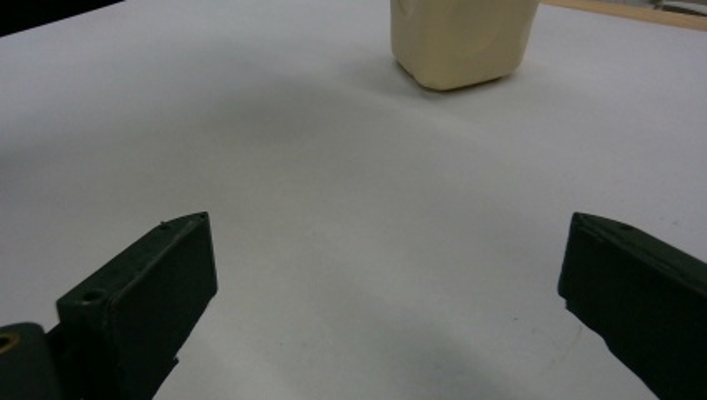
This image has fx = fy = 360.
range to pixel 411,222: 18.1 centimetres
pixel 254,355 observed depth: 14.2 centimetres
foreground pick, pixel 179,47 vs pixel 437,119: pixel 437,119
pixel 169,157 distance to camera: 23.7 centimetres
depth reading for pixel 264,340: 14.5 centimetres
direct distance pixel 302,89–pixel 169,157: 11.1 centimetres
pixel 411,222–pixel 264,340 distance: 8.7 centimetres
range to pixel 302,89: 28.4 centimetres
